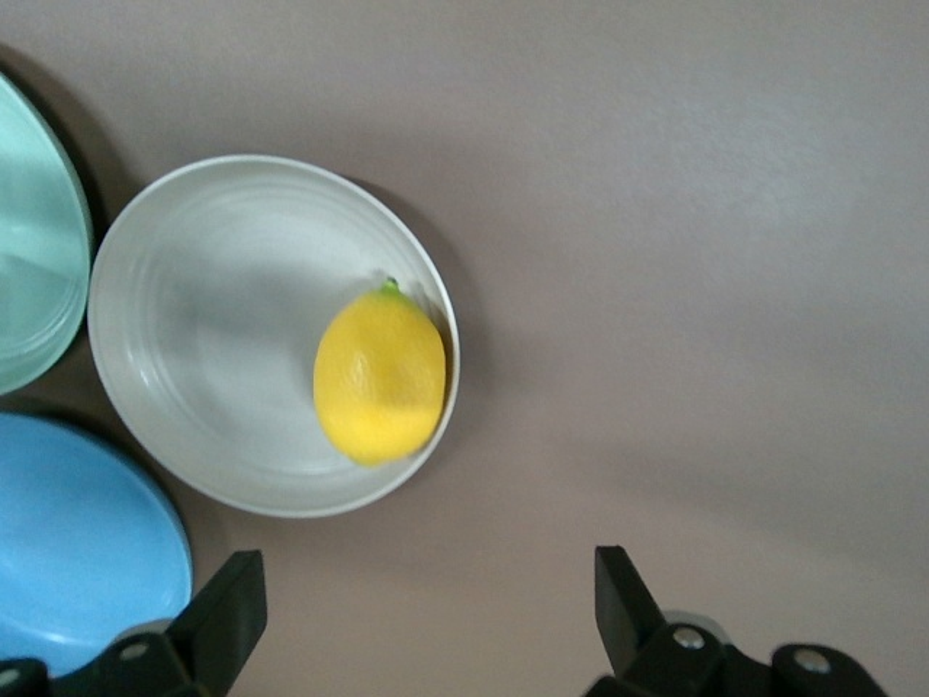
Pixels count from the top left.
1. Please give the horizontal and the vertical move that line up the jaws with the lemon. Give it in cm. Format: JSON Count right and down as positive.
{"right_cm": -2.8, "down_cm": -4.1}
2. What is the depth gap between the gripper fingertips and the lemon, along the approach direction only (cm)? Format: JSON
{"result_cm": 9.6}
